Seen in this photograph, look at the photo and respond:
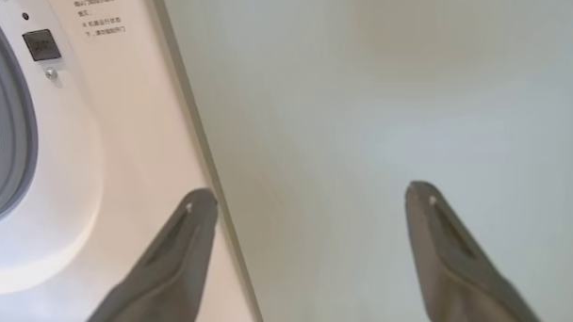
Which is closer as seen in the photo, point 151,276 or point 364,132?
point 151,276

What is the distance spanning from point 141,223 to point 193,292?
34.7 cm

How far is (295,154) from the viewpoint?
35.2cm

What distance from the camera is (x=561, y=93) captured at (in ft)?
0.966

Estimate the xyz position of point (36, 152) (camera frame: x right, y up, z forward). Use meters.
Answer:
(-0.221, 0.008, 0.416)

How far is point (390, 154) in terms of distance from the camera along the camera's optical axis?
34.0cm

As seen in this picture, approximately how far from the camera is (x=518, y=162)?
0.329 metres

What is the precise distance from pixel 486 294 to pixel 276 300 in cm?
39.7

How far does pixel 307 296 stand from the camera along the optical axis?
1.455 ft

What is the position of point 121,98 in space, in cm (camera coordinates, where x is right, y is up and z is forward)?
(-12.2, 4.6, 34.4)

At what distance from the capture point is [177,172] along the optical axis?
378 millimetres

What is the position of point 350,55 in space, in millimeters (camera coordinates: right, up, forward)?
(42, 70, 300)

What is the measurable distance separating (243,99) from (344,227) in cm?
14.0

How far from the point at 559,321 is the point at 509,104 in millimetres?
248

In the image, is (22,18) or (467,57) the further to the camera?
(22,18)

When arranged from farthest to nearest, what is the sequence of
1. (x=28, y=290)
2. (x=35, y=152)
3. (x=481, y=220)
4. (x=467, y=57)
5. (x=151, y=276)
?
(x=28, y=290), (x=35, y=152), (x=481, y=220), (x=467, y=57), (x=151, y=276)

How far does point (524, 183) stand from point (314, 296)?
0.712 feet

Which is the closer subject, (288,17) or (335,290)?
(288,17)

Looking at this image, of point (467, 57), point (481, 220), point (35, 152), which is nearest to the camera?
point (467, 57)

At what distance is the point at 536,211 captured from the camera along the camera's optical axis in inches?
13.87

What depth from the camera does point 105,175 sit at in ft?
1.282

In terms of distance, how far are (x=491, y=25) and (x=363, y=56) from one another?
0.082 m

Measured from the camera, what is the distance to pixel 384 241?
392mm
